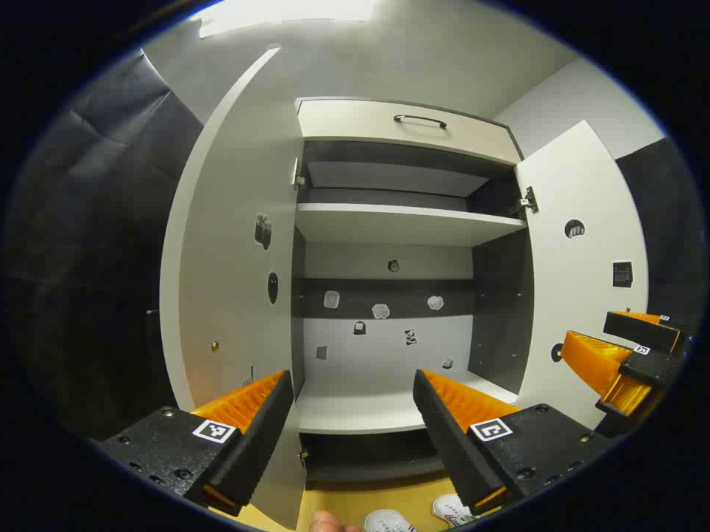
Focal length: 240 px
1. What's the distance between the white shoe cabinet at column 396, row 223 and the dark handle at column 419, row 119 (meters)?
0.291 m
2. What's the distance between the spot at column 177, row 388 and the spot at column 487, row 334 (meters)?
0.666 m
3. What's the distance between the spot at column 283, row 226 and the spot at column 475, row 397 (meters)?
0.313 m
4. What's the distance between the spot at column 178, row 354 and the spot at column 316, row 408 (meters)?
0.462 m
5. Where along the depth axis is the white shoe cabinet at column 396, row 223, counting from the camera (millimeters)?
448 mm
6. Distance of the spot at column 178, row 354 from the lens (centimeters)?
8.7 cm
